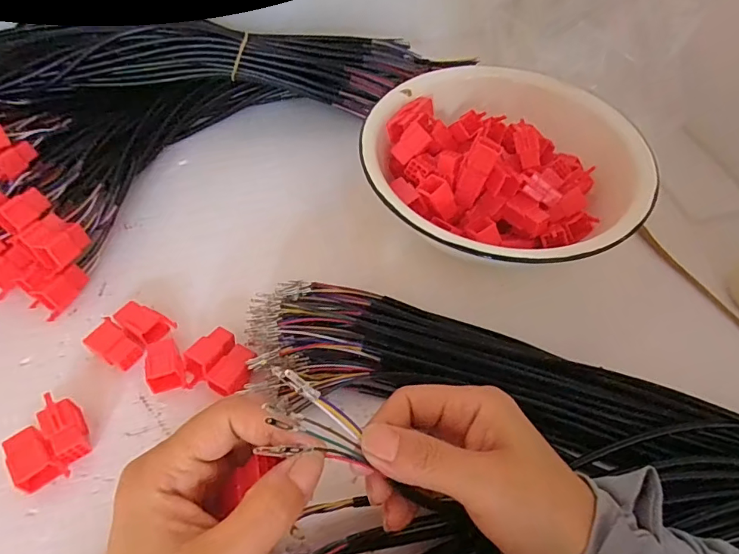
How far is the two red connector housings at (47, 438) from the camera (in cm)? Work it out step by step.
Edge pixels: (81, 408), (13, 486)
True span ≈ 5.8 cm
Span in the image = √((81 − 13)² + (486 − 408)²) = 103 px
Focal length ≈ 470 px
Distance = focal length × true span ÷ span in the image = 470 × 5.8 ÷ 103 = 26.5 cm
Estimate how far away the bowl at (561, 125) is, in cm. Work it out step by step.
Edge pixels: (359, 144), (659, 188)
True span ≈ 24.3 cm
Span in the image = √((659 − 359)² + (188 − 144)²) = 303 px
Distance = focal length × true span ÷ span in the image = 470 × 24.3 ÷ 303 = 37.7 cm
